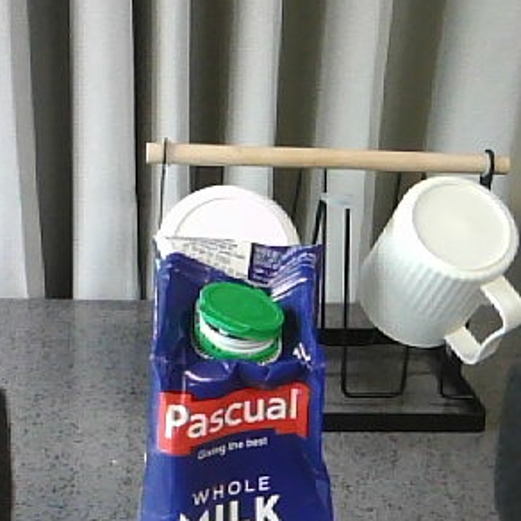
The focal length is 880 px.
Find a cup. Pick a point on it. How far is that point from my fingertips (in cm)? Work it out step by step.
Where the fingertips would meet: at (269, 466), depth ≈ 11.6 cm
Cup: at (441, 256), depth ≈ 52.7 cm
Forward = object depth - fingertip depth = 52.7 - 11.6 = 41.1 cm
Right of the fingertips ≈ 10.2 cm
Down from the fingertips ≈ -0.9 cm
Total distance = √(forward² + right² + down²) = √(41.1² + 10.2² + (-0.9)²) = 42.4 cm
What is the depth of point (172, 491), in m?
0.286
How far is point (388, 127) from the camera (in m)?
0.777
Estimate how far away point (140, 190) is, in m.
0.741
